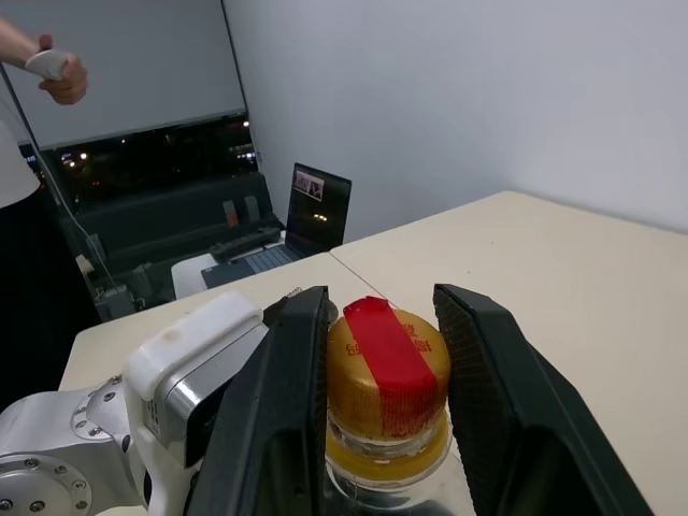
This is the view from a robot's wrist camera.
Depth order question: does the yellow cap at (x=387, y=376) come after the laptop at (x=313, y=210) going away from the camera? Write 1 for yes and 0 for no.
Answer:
0
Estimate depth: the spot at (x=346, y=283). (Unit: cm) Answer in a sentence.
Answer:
The camera sees the spot at (x=346, y=283) at a depth of 59.9cm.
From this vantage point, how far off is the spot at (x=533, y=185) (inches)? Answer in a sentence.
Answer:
The distance from the camera to the spot at (x=533, y=185) is 30.2in.
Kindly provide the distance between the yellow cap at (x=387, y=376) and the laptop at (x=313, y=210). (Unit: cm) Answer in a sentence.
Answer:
The 3D distance between the yellow cap at (x=387, y=376) and the laptop at (x=313, y=210) comes to 94.7cm.
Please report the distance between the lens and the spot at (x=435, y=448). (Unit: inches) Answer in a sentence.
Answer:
The camera sees the spot at (x=435, y=448) at a depth of 3.7in.
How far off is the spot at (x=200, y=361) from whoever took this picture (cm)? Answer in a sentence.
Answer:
The spot at (x=200, y=361) sits 12.4cm from the camera.
